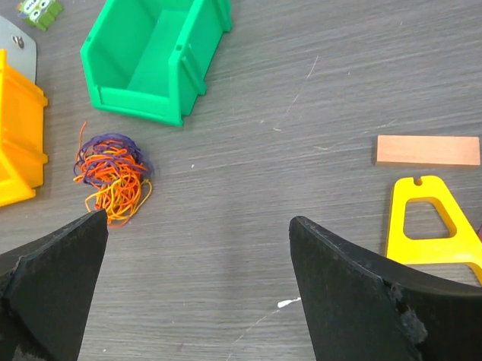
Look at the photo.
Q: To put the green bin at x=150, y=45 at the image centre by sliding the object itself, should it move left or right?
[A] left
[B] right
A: [B]
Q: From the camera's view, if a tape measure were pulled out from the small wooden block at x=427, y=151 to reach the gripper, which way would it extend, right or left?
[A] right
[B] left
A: [B]
